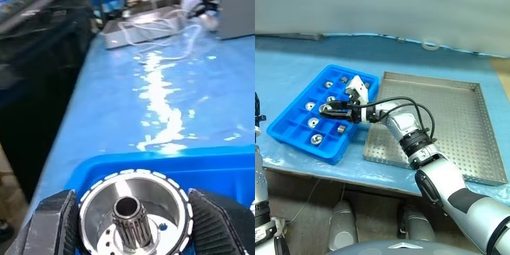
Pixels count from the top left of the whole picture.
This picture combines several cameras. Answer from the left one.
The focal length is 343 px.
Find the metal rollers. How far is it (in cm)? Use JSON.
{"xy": [137, 237], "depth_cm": 8.8}
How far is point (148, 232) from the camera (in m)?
0.090
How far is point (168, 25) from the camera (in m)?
0.772
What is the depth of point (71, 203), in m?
0.092
